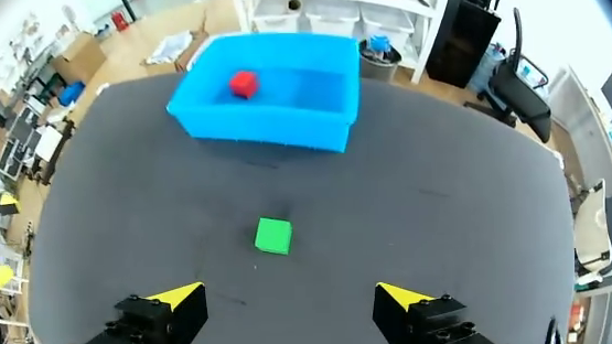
Would placing the box @ column 264, row 125 require more free space than placing the green cube @ column 272, row 237?
yes

Claim one: the green cube @ column 272, row 237 is longer than the box @ column 264, row 125. Claim two: the green cube @ column 272, row 237 is shorter than the box @ column 264, row 125. Which one can be rejected, claim one or claim two?
claim one

